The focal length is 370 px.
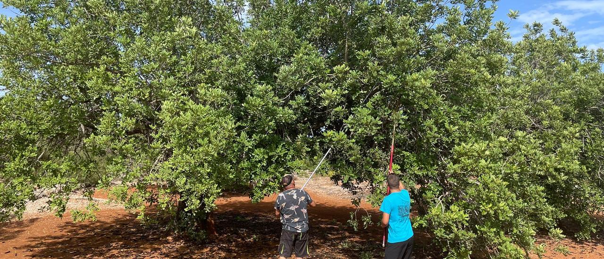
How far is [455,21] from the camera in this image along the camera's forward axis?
7.22 metres

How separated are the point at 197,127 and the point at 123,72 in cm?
219

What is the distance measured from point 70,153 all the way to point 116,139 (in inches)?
94.1

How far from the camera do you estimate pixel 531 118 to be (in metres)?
9.95

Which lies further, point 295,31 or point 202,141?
point 295,31

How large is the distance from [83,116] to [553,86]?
36.5 feet

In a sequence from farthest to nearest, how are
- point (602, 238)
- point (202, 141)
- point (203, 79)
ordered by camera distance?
point (602, 238), point (203, 79), point (202, 141)

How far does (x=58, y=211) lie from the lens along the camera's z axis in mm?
6133

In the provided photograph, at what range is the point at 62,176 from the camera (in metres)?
5.98

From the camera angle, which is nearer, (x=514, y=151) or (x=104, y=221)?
(x=514, y=151)

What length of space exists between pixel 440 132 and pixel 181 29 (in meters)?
4.83

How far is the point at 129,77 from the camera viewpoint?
19.3ft

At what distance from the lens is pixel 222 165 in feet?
19.3

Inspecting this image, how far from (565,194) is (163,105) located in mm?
10265

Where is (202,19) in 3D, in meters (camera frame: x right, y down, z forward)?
(-2.18, -2.40, 8.16)

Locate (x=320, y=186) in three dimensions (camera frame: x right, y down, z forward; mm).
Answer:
(1169, 3659, 24000)

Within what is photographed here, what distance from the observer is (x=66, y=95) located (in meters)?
6.38

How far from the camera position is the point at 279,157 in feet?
22.5

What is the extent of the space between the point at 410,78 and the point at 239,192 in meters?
12.1

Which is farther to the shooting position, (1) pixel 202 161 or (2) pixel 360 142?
(2) pixel 360 142

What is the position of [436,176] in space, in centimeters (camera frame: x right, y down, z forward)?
(248, 86, 686)

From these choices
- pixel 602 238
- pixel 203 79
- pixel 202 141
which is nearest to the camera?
pixel 202 141

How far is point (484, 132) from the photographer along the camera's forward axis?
673 cm
